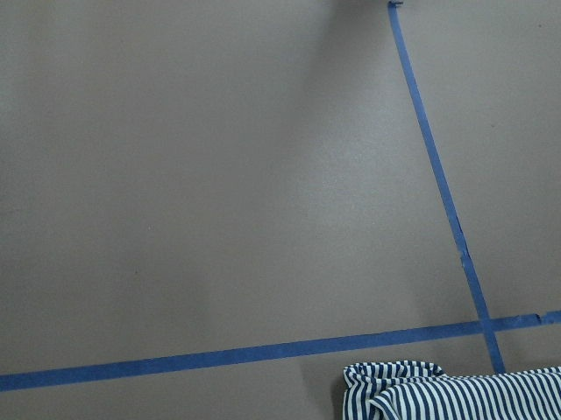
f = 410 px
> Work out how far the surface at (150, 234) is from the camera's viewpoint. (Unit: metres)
About 0.313 metres
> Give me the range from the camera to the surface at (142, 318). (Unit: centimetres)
About 28.9 centimetres
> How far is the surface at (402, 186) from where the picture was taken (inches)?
About 14.2 inches
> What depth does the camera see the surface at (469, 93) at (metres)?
About 0.415 metres
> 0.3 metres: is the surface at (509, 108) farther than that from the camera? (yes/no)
Yes
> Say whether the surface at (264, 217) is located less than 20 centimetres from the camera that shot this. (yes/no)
No
